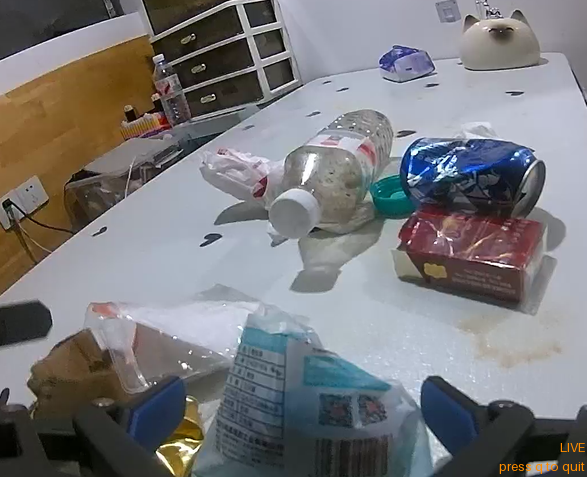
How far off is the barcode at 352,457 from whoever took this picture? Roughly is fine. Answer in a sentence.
That's 4 inches.
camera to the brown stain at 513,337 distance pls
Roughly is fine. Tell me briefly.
8 inches or so.
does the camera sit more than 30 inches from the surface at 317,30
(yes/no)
Yes
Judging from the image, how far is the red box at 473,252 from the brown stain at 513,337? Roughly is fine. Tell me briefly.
Best guess: 2 inches.
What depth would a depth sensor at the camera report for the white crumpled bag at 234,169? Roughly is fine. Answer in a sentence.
It's about 17 inches away.
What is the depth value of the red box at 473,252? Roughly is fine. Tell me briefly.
Around 9 inches.
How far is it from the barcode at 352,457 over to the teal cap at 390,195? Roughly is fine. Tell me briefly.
Roughly 11 inches in a straight line.
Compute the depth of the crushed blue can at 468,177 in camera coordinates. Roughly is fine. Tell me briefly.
Maybe 10 inches.
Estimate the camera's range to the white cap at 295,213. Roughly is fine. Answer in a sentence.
The depth is 11 inches.
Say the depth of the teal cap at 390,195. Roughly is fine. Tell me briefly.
Maybe 14 inches.
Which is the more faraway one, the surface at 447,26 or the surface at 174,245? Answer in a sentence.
My answer is the surface at 447,26.
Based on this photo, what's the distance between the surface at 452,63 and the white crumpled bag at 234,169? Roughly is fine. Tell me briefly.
Roughly 29 inches.
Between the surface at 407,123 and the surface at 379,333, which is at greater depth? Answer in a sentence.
The surface at 407,123, it's more distant.
